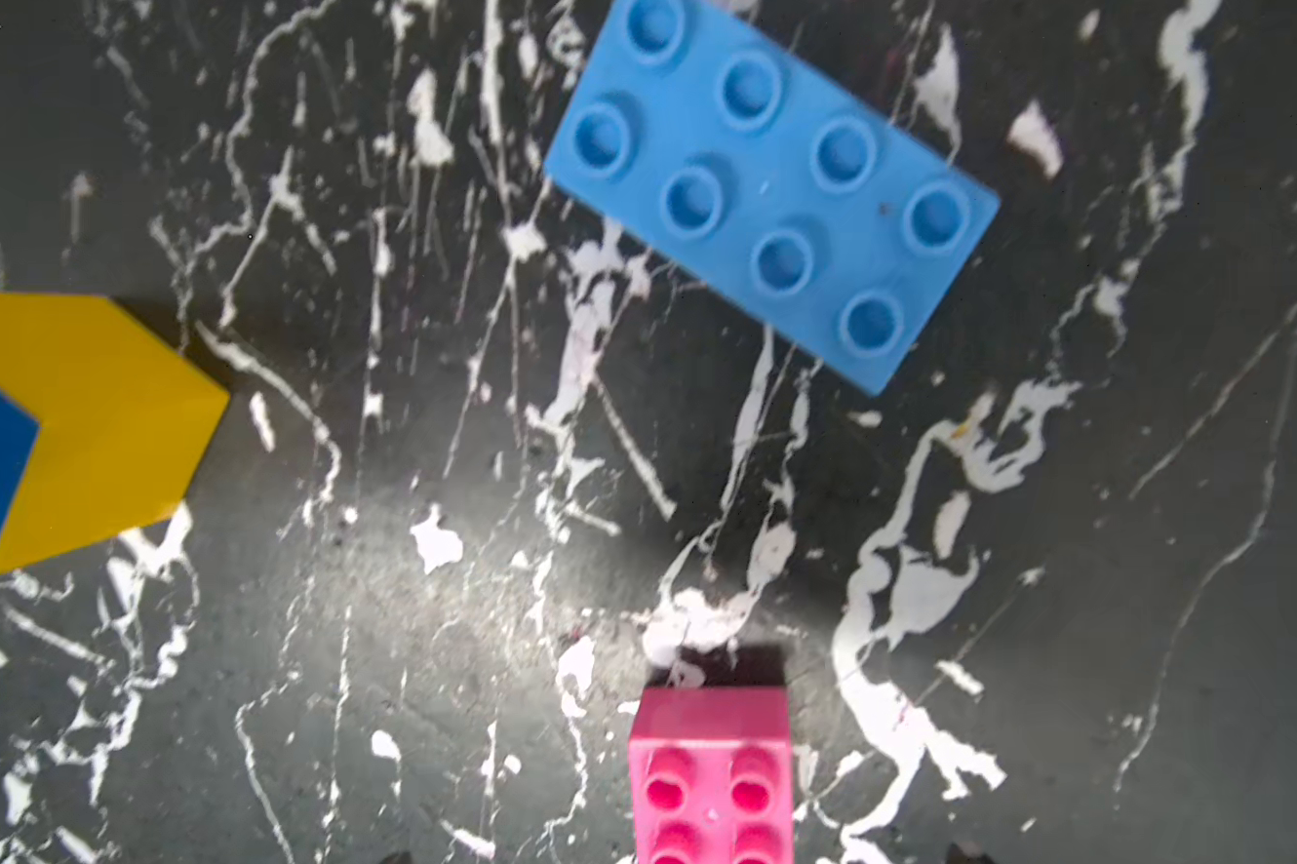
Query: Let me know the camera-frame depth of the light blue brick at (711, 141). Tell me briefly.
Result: That's 99 millimetres.
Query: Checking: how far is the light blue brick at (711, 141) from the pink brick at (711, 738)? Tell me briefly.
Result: 96 millimetres
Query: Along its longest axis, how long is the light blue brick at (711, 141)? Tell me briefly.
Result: That's around 63 millimetres.
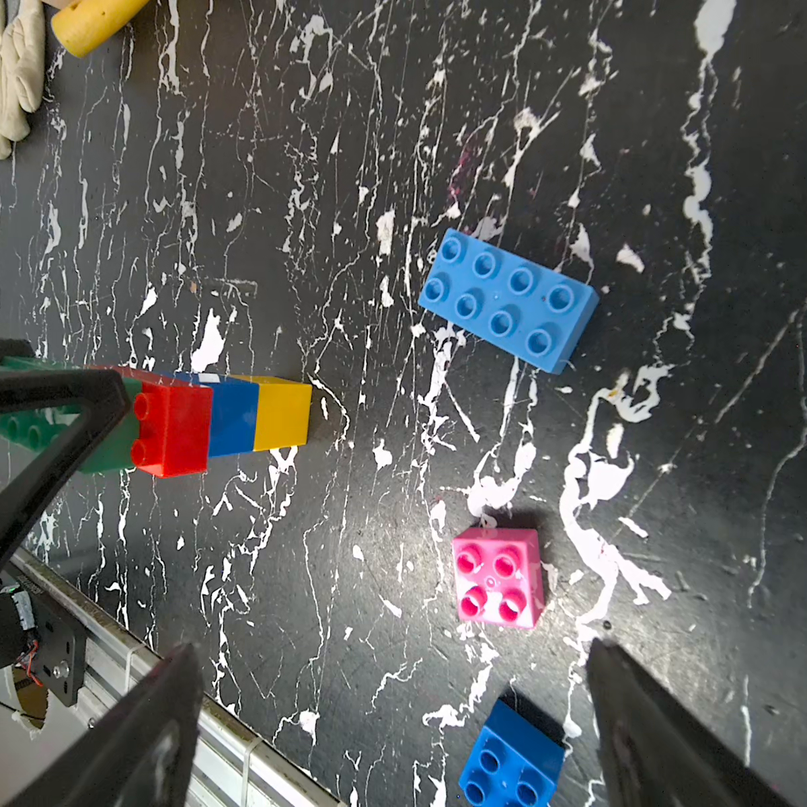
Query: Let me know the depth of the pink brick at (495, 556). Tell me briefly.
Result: That's 176 millimetres.
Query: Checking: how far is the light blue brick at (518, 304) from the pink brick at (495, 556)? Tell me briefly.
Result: 91 millimetres
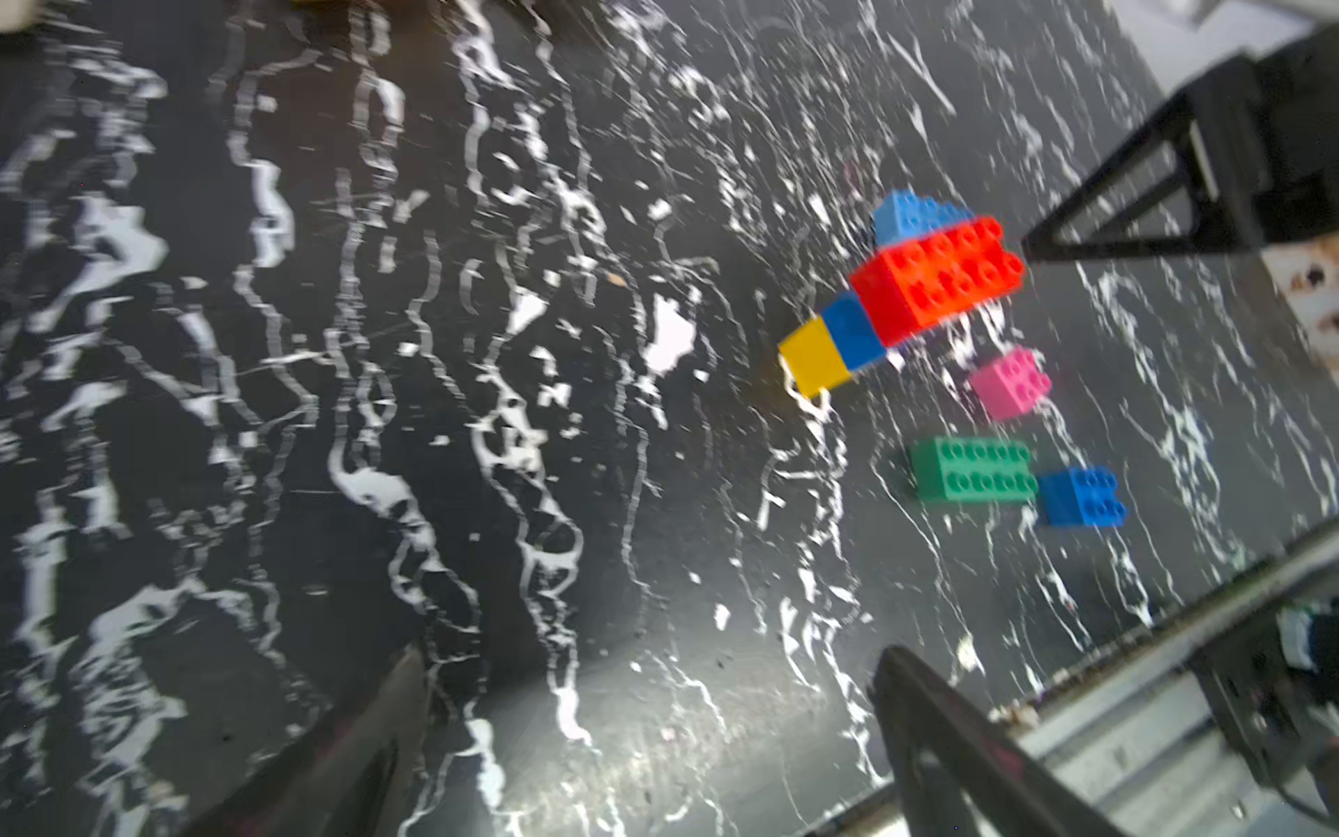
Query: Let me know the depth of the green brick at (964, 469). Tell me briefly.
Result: That's 255 millimetres.
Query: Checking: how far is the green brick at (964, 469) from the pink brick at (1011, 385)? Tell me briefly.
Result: 70 millimetres
